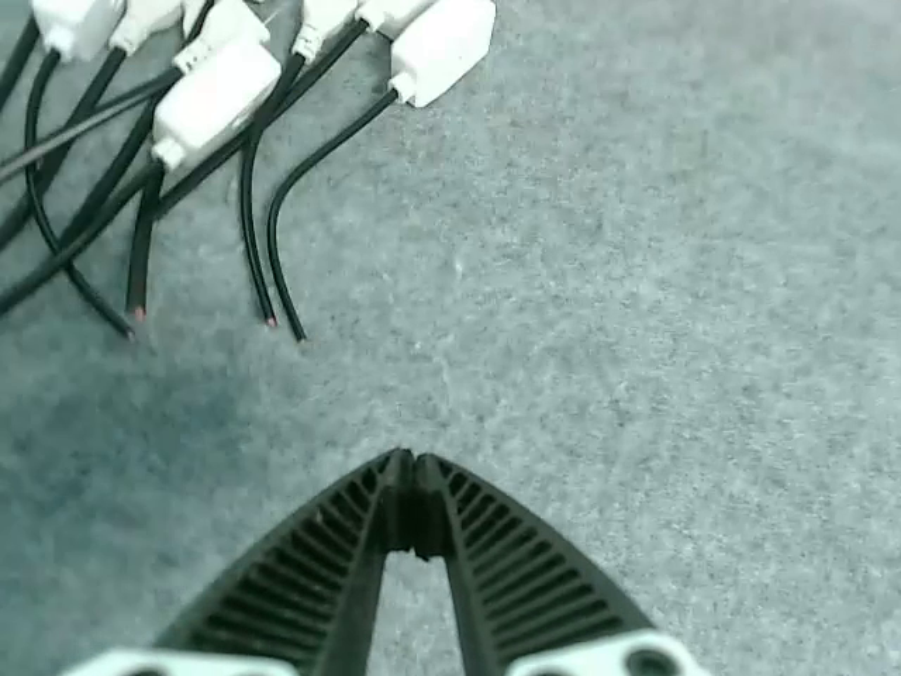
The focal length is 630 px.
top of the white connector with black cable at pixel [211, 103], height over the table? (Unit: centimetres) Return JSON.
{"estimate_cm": 1.8}

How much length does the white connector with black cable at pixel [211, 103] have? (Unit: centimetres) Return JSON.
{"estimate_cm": 5.8}

